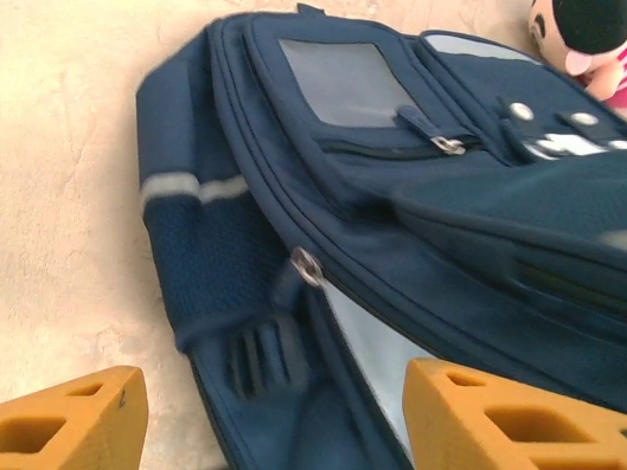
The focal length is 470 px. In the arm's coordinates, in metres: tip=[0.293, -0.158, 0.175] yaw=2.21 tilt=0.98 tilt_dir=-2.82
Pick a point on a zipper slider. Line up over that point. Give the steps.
Zipper slider: at (454, 148)
Going straight down, the gripper lands at: (134, 418)
Gap right in the picture ≈ 0.136 m
Gap up in the picture ≈ 0.134 m
Picture right, in the arm's axes = (cos(yaw), sin(yaw)) = (cos(2.21), sin(2.21)) = (-0.597, 0.803)
Picture up, in the arm's axes = (-sin(yaw), cos(yaw)) = (-0.803, -0.597)
Move = gap right · picture right + gap up · picture up = 0.136 · (-0.597, 0.803) + 0.134 · (-0.803, -0.597) = (-0.189, 0.029) m
Goal = tip + move = (0.293, -0.158) + (-0.189, 0.029) = (0.104, -0.129) m
Length of the move = √((-0.189)² + 0.029²) = 0.191 m
Lined up before the move (within 0.02 m)? 0.191 ≥ 0.02, so no
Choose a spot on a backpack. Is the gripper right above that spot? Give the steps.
Backpack: at (372, 198)
Going straight down, the gripper lands at: (134, 418)
Gap right in the picture ≈ 0.074 m
Gap up in the picture ≈ 0.088 m
Picture right, in the arm's axes = (cos(yaw), sin(yaw)) = (cos(2.21), sin(2.21)) = (-0.597, 0.803)
Picture up, in the arm's axes = (-sin(yaw), cos(yaw)) = (-0.803, -0.597)
Move = gap right · picture right + gap up · picture up = 0.074 · (-0.597, 0.803) + 0.088 · (-0.803, -0.597) = (-0.115, 0.007) m
Goal = tip + move = (0.293, -0.158) + (-0.115, 0.007) = (0.178, -0.151) m
Length of the move = √((-0.115)² + 0.007²) = 0.115 m
Lined up (within 0.02 m)? 0.115 ≥ 0.02, so no
